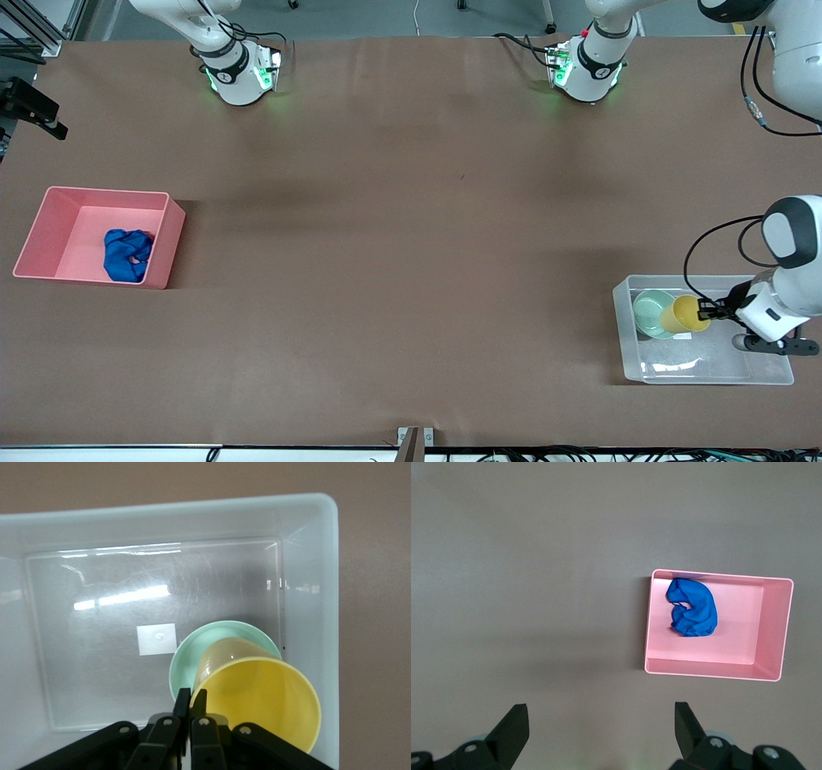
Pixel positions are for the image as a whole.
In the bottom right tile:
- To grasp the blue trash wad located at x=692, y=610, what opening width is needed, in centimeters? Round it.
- 11 centimeters
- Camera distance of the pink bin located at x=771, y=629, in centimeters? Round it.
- 62 centimeters
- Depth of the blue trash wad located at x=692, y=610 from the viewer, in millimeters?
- 644 millimeters
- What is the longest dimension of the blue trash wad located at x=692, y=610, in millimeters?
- 149 millimeters
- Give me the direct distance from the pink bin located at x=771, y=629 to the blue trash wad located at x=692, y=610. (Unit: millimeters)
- 201 millimeters
